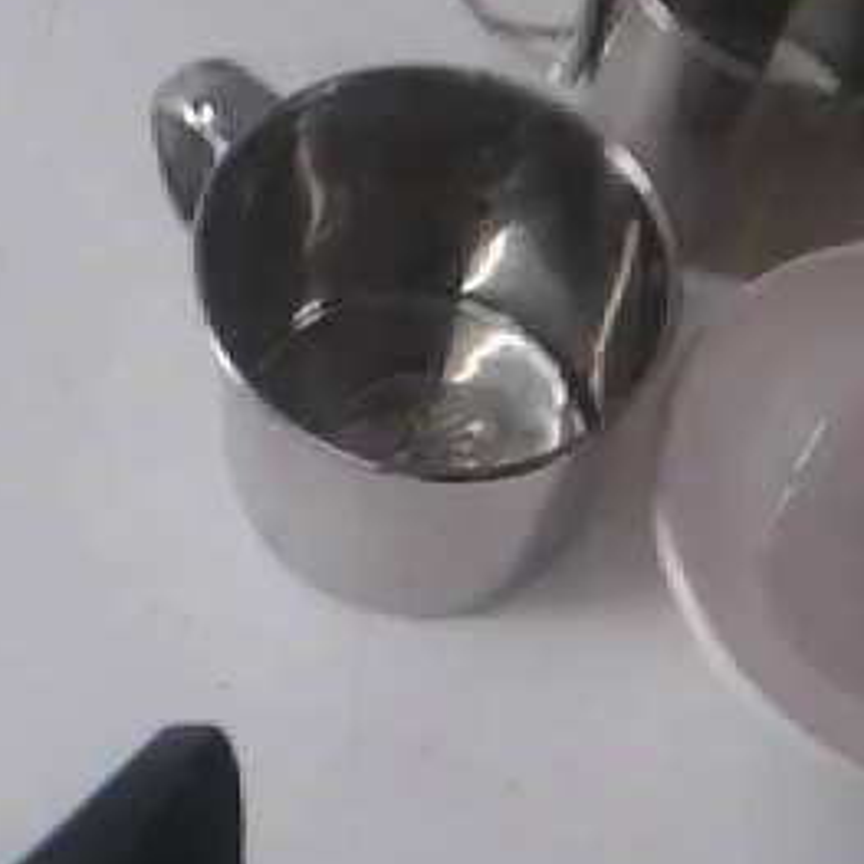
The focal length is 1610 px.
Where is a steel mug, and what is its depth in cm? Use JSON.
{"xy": [432, 261], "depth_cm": 33.6}
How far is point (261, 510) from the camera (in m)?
0.315
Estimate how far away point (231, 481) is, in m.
0.333
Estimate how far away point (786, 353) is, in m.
0.335
